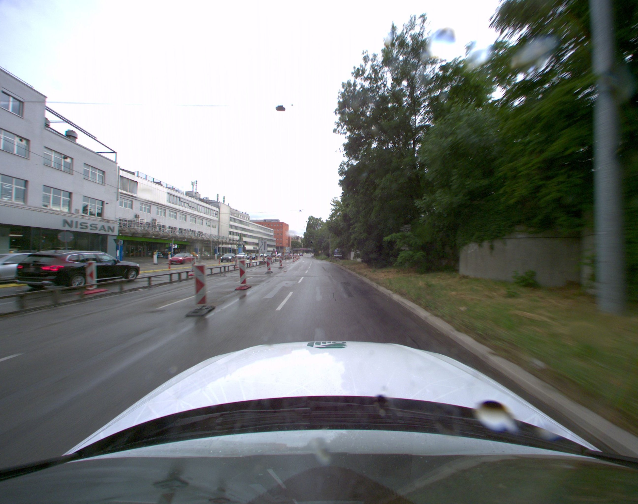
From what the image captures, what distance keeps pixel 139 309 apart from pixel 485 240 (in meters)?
11.4

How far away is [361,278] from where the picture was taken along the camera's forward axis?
13.9 m

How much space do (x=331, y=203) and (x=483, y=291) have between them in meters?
37.3

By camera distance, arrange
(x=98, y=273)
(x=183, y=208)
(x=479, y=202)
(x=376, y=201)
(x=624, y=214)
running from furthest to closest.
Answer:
1. (x=183, y=208)
2. (x=376, y=201)
3. (x=98, y=273)
4. (x=479, y=202)
5. (x=624, y=214)

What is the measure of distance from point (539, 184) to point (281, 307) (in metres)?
7.37

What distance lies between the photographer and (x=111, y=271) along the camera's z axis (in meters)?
10.1

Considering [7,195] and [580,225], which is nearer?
[580,225]

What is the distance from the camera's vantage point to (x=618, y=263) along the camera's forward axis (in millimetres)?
4781

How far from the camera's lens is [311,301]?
7.44 meters

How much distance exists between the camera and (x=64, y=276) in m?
9.79

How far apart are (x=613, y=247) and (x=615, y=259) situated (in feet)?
0.85

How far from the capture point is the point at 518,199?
773cm

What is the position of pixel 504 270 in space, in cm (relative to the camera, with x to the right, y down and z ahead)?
(605, 65, 796)

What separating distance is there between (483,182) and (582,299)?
4543 mm

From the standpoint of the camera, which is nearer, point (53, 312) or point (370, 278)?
point (53, 312)

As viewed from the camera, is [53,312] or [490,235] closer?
[53,312]

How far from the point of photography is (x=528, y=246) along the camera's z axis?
752cm

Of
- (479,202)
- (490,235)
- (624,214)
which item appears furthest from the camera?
(479,202)

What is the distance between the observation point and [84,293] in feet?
26.3

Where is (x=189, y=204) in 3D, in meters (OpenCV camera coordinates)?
(-37.80, -12.95, 67.32)

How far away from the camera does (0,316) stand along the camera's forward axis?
5.94 m

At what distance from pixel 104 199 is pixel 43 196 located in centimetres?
741

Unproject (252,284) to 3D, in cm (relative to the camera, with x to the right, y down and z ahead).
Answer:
(-345, 164, 1163)
